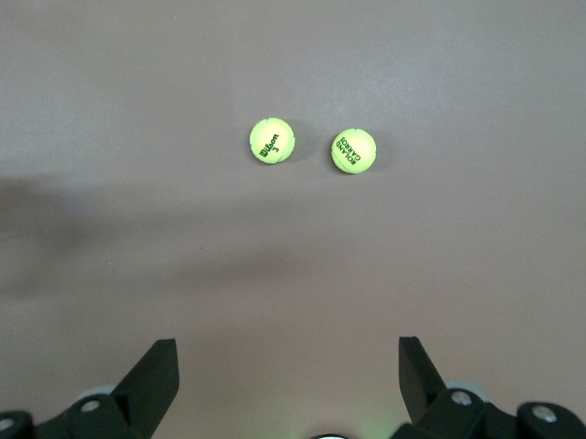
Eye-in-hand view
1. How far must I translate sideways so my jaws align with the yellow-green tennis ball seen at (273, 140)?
Seen from the wrist camera, the yellow-green tennis ball seen at (273, 140) is offset from the fingertips by 4.3 cm left.
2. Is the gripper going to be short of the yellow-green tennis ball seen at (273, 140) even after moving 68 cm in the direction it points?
No.
